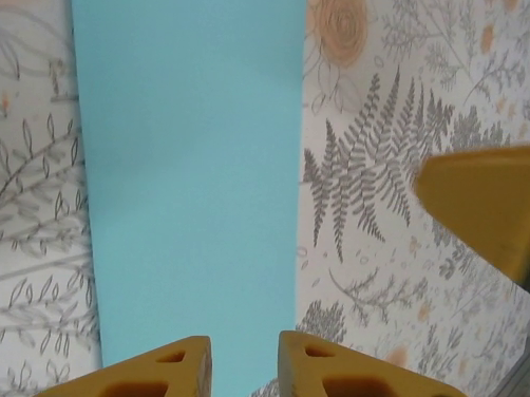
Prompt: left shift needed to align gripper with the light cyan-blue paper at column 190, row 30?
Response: yes

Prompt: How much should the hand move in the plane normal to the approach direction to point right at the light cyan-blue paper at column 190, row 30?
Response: Left 1.8 centimeters, up 6.3 centimeters.

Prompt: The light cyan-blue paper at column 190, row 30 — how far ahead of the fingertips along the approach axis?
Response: Approx. 8.0 centimeters.

